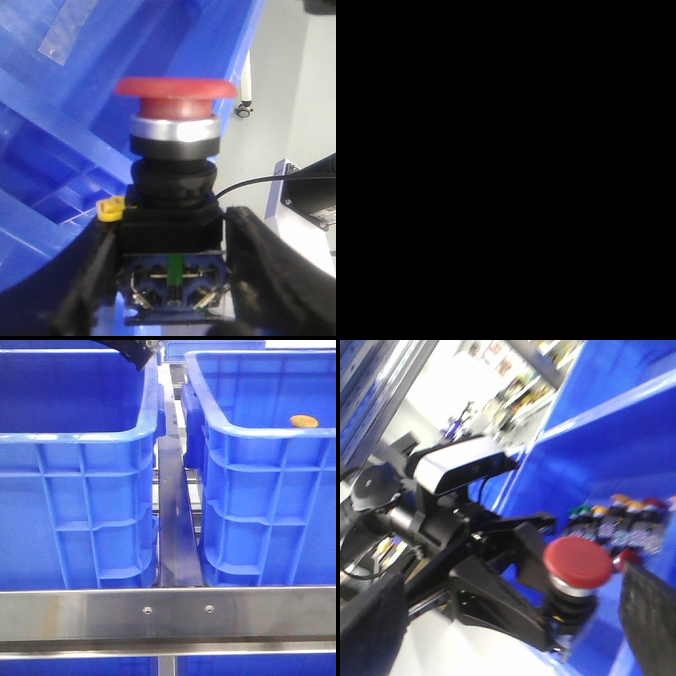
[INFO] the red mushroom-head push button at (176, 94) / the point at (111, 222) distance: 0.045 metres
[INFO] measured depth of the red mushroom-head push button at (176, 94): 0.093 metres
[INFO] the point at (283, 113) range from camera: 1.777 metres
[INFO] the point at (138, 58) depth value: 0.453 metres
